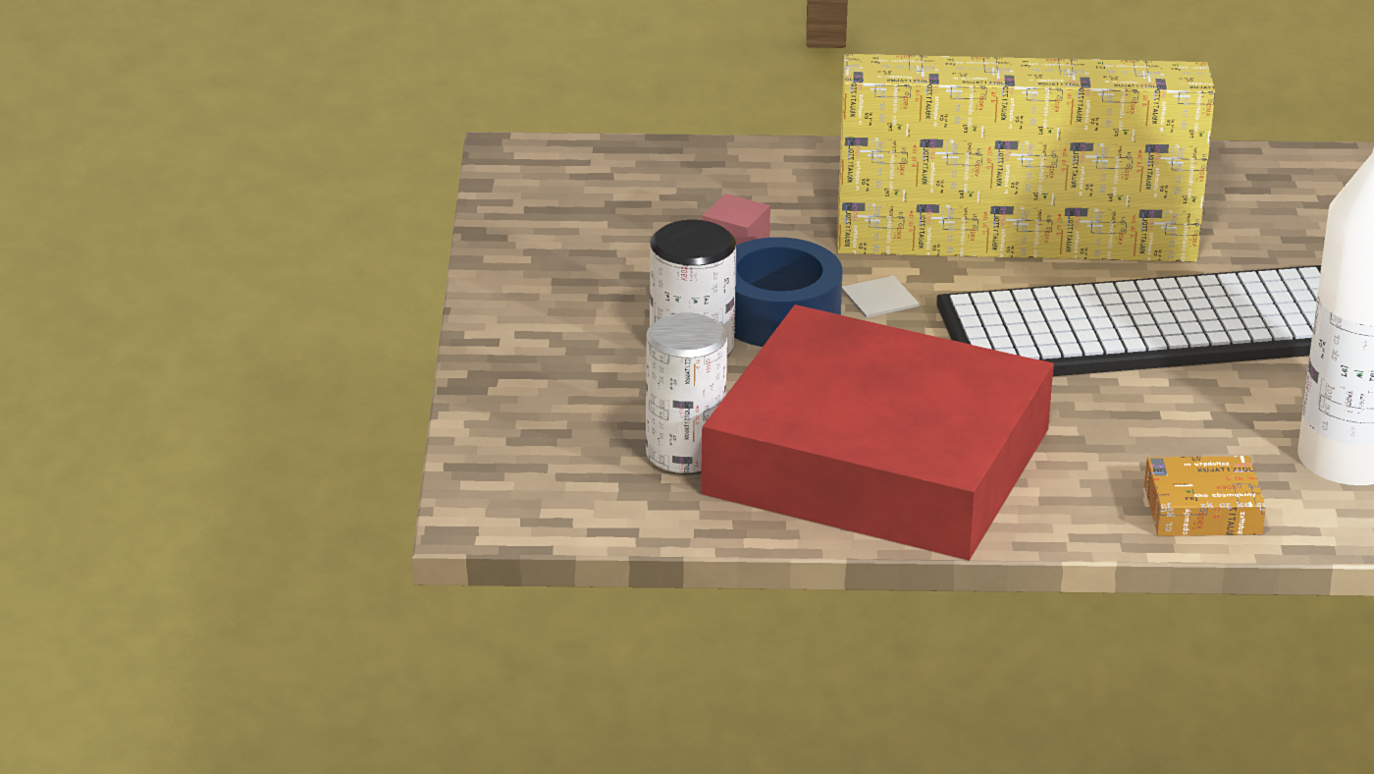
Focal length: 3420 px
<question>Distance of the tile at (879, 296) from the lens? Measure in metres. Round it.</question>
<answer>3.1 meters</answer>
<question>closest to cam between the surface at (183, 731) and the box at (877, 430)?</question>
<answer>the box at (877, 430)</answer>
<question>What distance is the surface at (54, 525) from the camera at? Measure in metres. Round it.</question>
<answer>3.9 meters</answer>
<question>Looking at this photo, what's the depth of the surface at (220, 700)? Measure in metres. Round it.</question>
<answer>3.7 meters</answer>
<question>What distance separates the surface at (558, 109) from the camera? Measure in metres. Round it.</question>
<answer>4.8 meters</answer>
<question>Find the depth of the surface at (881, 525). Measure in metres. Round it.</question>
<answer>2.8 meters</answer>
